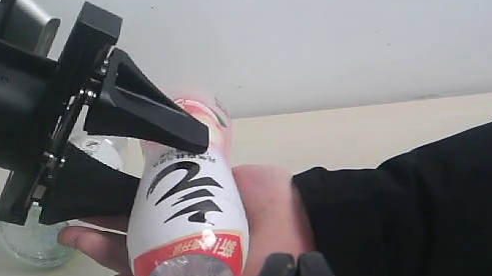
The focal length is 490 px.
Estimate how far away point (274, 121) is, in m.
0.653
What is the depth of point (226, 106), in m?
0.691
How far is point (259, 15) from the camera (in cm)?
62.2
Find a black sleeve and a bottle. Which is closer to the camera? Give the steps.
Black sleeve: at (491, 216), depth ≈ 28.3 cm
Bottle: at (188, 238), depth ≈ 21.0 cm
Depths: 21.0 < 28.3
Answer: bottle
